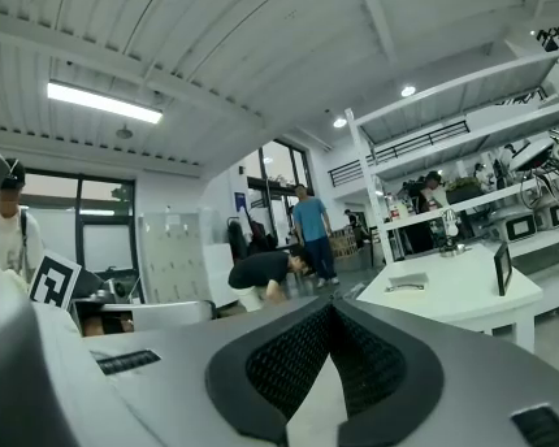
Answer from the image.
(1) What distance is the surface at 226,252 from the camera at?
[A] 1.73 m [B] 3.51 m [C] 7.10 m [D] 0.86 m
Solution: [B] 3.51 m
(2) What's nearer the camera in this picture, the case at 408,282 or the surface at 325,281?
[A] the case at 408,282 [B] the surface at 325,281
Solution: [A] the case at 408,282
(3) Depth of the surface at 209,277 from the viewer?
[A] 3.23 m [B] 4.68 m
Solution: [A] 3.23 m
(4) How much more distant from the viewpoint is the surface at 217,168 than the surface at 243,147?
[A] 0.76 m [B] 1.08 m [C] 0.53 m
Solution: [C] 0.53 m
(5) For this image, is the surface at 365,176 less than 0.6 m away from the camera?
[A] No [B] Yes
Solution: [A] No
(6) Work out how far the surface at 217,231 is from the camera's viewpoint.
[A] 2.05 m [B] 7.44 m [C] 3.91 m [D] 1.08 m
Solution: [C] 3.91 m
